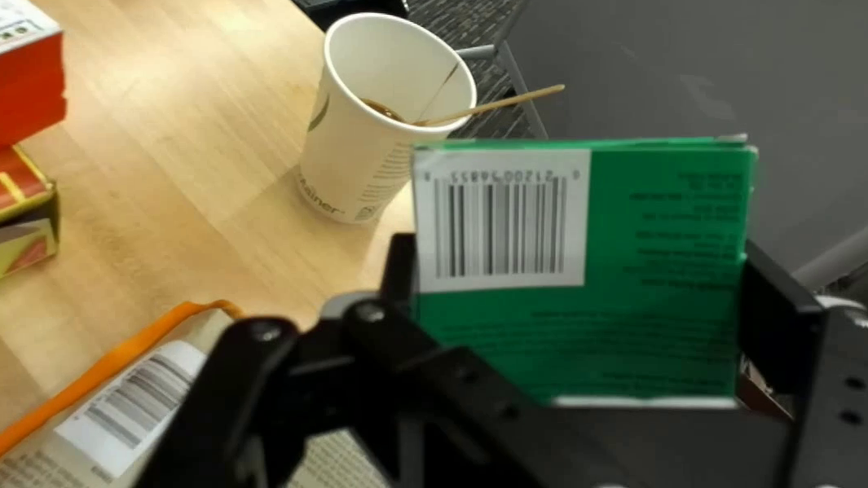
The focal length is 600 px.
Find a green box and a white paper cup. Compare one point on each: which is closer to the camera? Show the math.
Green box: at (663, 227), depth ≈ 14.8 cm
White paper cup: at (354, 154), depth ≈ 32.0 cm
Depths: 14.8 < 32.0
Answer: green box
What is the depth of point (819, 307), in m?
0.125
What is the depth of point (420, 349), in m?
0.101
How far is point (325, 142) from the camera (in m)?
0.330
